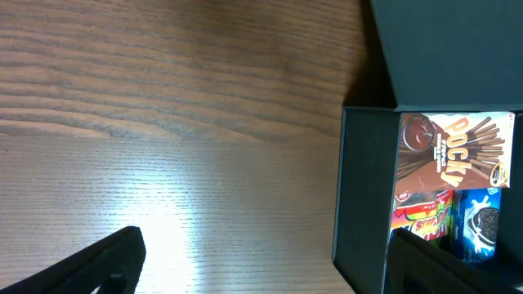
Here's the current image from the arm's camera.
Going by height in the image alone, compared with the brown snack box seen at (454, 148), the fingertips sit lower.
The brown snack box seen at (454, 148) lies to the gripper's right.
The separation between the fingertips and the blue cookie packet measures 300 mm.
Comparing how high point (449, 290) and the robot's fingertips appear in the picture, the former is lower.
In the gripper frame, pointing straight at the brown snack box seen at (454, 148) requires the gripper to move down.
